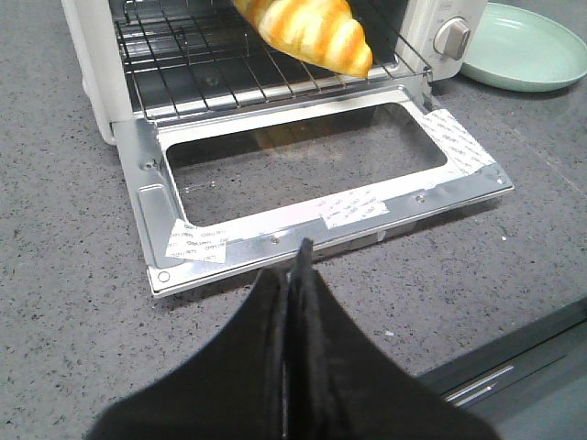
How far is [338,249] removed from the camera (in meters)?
0.342

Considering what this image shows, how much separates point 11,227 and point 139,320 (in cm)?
13.1

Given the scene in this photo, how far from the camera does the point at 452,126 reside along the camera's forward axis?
1.317 feet

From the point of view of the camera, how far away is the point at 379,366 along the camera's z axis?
74 mm

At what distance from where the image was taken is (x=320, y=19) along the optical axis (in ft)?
1.171

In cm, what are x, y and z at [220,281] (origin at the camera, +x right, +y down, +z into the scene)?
(-5.3, 5.9, 32.2)

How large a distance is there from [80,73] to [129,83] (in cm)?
12.9

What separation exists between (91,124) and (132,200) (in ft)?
0.498

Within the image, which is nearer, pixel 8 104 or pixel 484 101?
pixel 8 104

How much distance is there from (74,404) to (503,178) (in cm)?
34.1

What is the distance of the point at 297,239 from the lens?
12.16 inches

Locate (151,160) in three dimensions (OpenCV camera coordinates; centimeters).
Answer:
(-10.8, -2.9, 34.2)

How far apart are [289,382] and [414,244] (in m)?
0.277

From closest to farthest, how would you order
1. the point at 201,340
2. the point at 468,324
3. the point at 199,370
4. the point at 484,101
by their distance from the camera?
the point at 199,370
the point at 201,340
the point at 468,324
the point at 484,101

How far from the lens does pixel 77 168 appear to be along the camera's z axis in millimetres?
385

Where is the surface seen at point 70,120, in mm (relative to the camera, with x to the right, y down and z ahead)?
(-211, -74, 426)

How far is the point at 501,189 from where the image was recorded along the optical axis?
1.185 ft

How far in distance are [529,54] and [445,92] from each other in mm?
158

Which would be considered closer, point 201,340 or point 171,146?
point 201,340

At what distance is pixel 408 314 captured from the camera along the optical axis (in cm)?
31.5

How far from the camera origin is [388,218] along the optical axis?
1.081 ft

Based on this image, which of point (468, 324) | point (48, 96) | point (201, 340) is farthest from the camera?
point (48, 96)

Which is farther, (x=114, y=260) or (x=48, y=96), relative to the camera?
(x=48, y=96)
